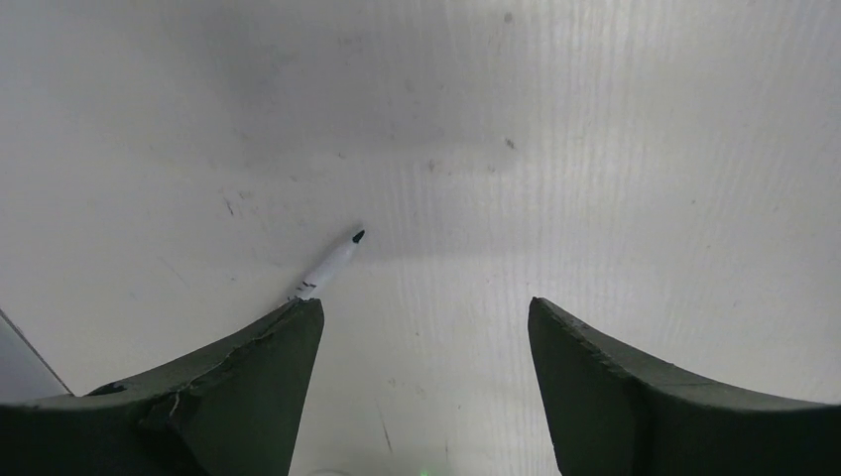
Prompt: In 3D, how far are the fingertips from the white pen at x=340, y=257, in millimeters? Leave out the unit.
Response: 79

